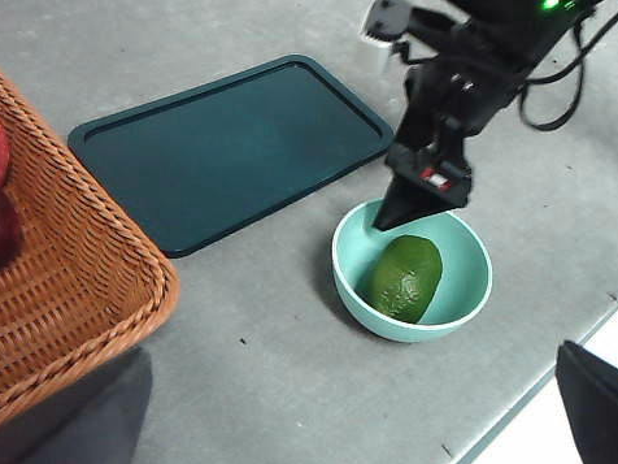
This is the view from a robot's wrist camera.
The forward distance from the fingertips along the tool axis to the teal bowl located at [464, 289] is 29.5 centimetres.
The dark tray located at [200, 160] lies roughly 42.7 centimetres from the fingertips.
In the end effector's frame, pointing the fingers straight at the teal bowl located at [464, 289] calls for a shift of 8.1 centimetres right and 13.5 centimetres down.
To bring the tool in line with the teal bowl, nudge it right.
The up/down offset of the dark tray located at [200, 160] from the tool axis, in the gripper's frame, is 6.2 centimetres down.
